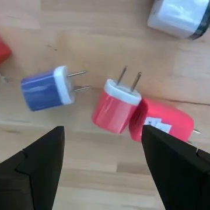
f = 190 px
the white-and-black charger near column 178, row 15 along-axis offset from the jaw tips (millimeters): 41
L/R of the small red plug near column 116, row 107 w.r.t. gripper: right
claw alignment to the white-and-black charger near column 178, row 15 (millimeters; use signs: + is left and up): -48, 66
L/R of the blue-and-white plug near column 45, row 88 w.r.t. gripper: left
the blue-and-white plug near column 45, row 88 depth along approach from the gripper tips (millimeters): 42
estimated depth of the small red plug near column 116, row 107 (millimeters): 148
